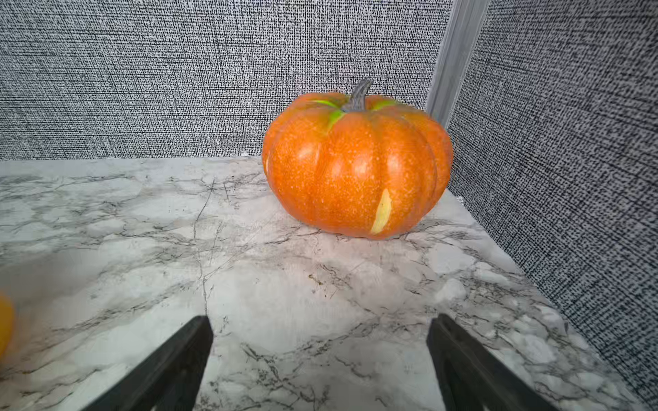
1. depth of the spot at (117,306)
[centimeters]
21.4 cm
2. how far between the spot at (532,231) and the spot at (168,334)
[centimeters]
40.9 cm
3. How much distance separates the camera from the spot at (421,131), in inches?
9.3 in
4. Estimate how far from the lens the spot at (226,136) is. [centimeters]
44.9 cm
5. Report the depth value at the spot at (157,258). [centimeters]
25.8 cm
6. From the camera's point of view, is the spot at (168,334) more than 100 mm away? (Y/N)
Y
